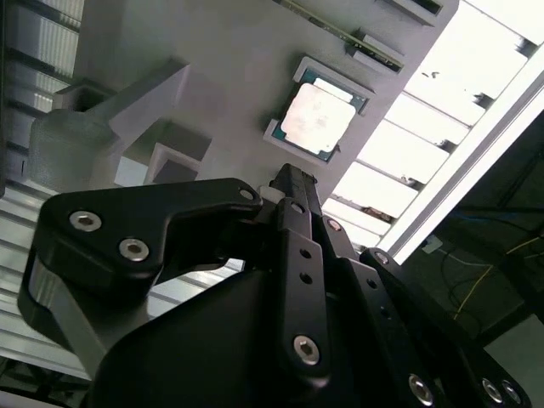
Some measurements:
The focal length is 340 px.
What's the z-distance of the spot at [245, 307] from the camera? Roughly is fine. It's 76 mm away.
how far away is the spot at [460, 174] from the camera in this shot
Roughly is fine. It's 279 mm away.
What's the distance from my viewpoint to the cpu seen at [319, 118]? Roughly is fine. 237 mm.
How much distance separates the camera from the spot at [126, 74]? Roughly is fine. I'd say 242 mm.
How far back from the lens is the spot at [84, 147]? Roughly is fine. Somewhere near 121 mm.
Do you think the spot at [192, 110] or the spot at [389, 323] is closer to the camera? Closer: the spot at [389, 323]
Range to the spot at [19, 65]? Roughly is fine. Estimated at 246 mm.
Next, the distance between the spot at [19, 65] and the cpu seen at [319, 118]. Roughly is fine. It comes to 224 mm.
